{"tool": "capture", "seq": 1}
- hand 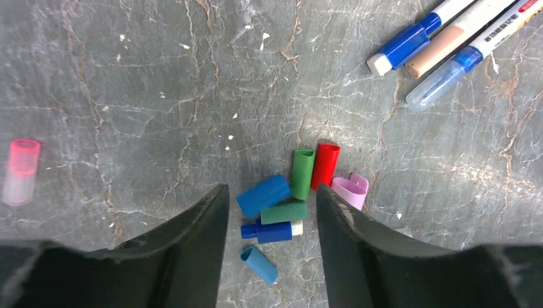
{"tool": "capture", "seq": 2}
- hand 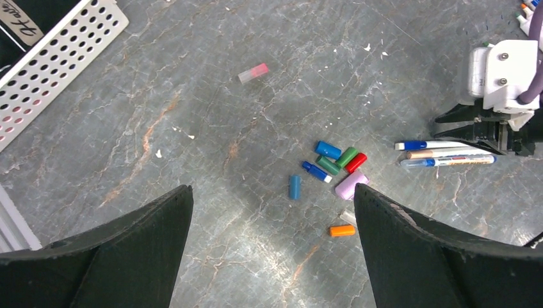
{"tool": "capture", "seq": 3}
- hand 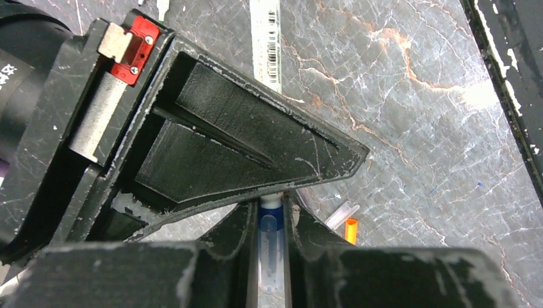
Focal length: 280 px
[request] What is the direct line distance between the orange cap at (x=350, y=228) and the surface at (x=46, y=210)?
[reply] about 27.3 centimeters
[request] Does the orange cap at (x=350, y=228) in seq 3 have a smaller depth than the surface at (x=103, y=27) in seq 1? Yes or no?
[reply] no
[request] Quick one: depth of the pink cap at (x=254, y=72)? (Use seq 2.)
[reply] about 36.2 centimeters
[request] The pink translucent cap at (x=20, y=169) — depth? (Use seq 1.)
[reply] about 15.4 centimeters
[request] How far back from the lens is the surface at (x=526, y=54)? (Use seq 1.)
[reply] about 16.3 centimeters
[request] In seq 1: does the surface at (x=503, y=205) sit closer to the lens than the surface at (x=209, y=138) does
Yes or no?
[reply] no
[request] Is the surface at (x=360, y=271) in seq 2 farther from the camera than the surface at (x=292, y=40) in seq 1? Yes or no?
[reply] yes
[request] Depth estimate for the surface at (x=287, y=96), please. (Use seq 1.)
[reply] about 16.1 centimeters
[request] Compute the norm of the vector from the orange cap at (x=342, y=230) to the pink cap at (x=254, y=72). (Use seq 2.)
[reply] about 23.5 centimeters
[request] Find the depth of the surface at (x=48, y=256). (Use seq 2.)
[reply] about 5.7 centimeters
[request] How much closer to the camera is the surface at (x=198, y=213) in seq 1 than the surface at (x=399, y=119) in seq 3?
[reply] 15.1 centimeters
